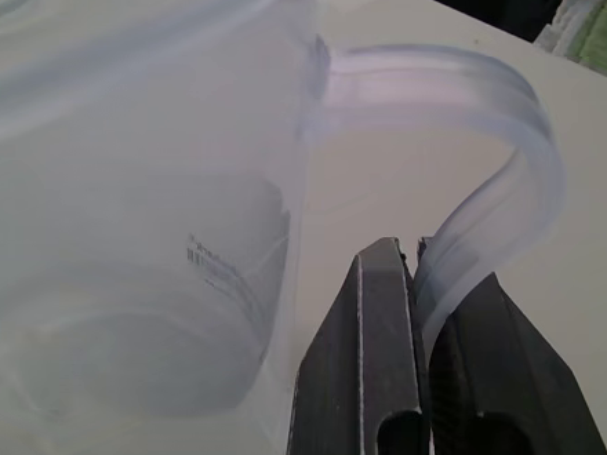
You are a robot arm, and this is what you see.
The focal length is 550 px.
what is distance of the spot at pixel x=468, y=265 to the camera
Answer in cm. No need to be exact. 7
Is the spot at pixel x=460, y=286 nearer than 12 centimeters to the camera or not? yes
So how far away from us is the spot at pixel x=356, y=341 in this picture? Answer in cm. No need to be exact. 7
